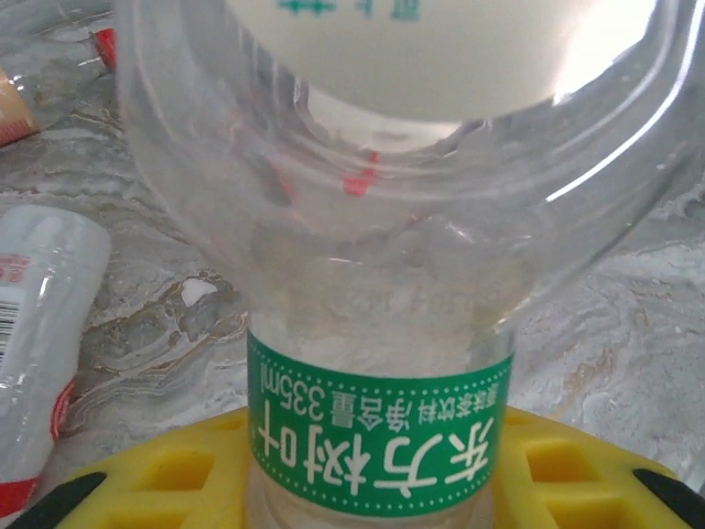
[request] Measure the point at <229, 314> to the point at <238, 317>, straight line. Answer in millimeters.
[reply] Around 6mm, point to point.
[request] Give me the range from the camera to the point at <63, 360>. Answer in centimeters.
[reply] Estimated at 23.1cm.
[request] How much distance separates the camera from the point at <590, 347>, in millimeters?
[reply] 307mm.
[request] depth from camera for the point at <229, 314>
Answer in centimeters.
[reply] Approximately 27.7cm.
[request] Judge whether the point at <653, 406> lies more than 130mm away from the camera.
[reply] yes
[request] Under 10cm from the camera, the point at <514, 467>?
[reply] yes
